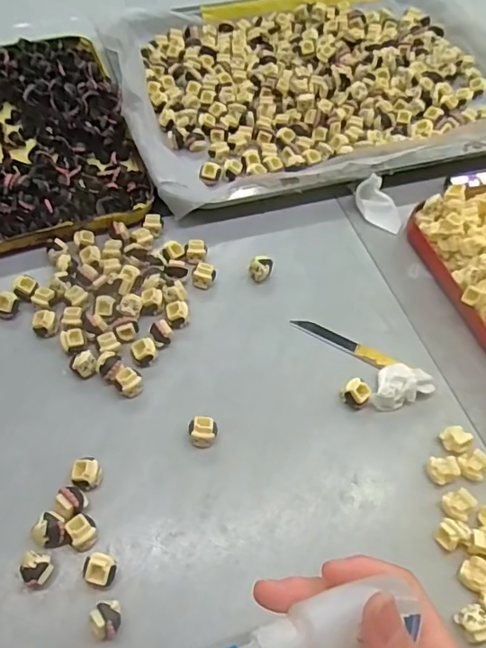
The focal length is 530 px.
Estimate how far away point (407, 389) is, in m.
0.317
